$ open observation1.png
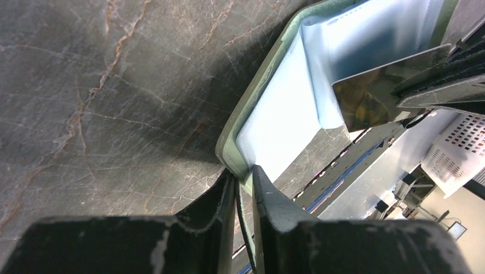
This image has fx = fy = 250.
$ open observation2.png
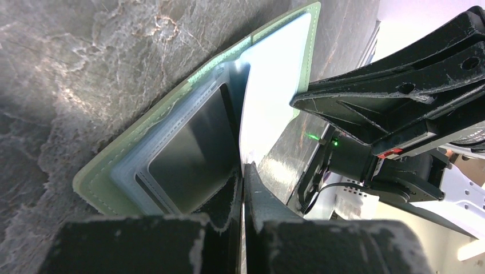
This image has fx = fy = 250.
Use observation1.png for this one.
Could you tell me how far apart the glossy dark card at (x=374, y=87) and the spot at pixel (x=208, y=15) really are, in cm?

10.8 cm

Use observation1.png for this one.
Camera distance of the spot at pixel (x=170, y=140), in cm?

11.6 cm

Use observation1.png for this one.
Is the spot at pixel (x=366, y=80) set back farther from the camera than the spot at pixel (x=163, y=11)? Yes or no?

Yes

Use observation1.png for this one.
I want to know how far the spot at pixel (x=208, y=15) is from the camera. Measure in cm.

9.1 cm

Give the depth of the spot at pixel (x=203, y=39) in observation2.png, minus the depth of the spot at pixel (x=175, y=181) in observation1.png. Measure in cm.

-2.6 cm

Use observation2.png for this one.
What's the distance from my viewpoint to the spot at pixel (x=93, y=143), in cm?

8.2 cm

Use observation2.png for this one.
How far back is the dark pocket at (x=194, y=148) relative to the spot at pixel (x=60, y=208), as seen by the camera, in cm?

3.8 cm

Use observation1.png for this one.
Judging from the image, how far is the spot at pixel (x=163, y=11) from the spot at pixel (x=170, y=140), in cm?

5.6 cm

